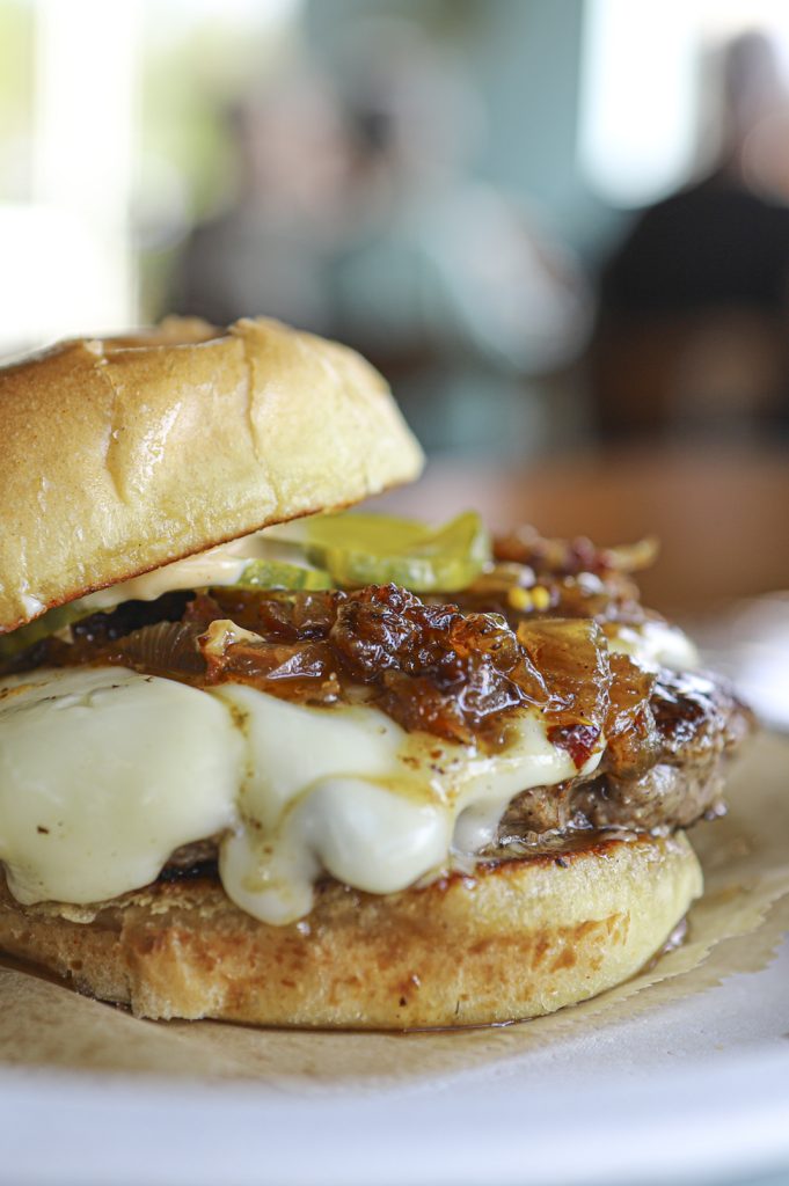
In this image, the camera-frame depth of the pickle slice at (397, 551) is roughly 29.0 cm.
